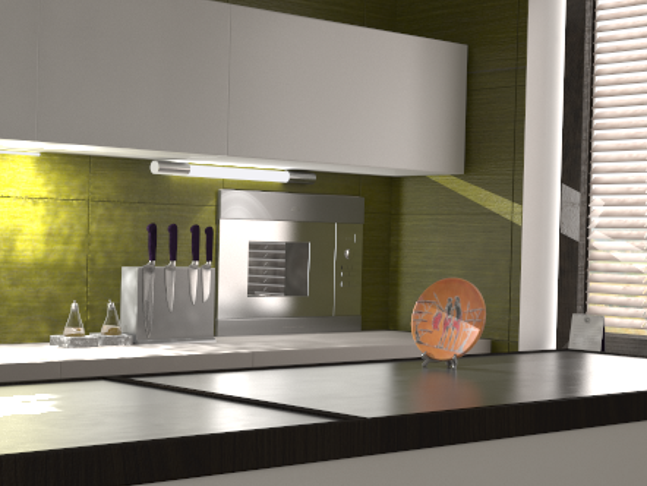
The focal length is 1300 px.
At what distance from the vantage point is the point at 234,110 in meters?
3.71

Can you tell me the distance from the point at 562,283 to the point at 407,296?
549 mm

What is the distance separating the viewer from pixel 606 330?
1284 centimetres

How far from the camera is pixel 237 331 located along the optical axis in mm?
4161

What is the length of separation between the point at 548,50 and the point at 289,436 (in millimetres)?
2837

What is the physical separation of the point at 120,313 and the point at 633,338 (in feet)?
5.29

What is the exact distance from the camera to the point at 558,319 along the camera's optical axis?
4.39m

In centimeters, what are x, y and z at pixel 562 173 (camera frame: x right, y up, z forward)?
(77, 23, 439)

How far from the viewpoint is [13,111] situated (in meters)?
3.18

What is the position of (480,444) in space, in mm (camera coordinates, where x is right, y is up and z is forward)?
(249, -322, 2119)

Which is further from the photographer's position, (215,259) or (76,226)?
(215,259)

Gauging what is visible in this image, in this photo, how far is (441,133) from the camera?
436 centimetres

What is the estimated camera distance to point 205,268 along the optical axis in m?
3.88

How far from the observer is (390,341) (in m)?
4.12

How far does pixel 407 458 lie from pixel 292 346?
185cm

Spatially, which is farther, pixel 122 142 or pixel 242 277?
pixel 242 277

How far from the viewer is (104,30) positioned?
3.38 m

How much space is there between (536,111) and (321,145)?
80 centimetres

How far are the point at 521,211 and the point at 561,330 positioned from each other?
1.37ft

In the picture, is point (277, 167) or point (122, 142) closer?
point (122, 142)

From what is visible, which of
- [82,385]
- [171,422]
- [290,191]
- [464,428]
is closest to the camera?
[171,422]

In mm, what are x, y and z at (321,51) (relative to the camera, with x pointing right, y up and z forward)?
(-10, 576, 3954)

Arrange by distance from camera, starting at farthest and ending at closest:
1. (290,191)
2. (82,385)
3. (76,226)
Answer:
1. (290,191)
2. (76,226)
3. (82,385)
